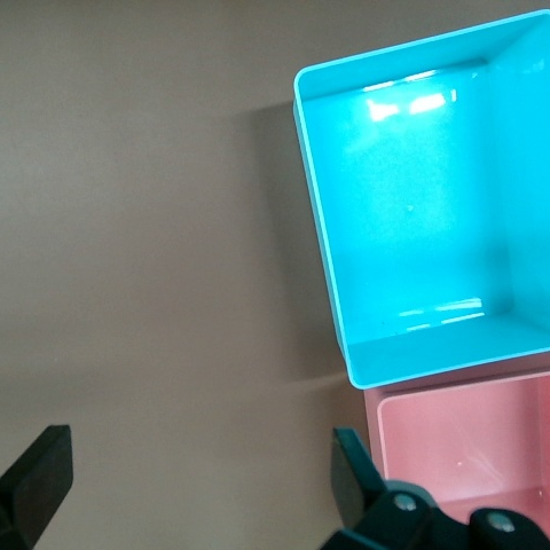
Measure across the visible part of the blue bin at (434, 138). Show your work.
True size ≈ 31.6 cm
Edge pixels: (422, 40), (484, 362)
Size in the image = √((484 − 422)² + (362 − 40)²) = 328 px
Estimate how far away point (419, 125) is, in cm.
50.1
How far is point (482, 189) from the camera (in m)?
0.513
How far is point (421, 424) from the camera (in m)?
0.568
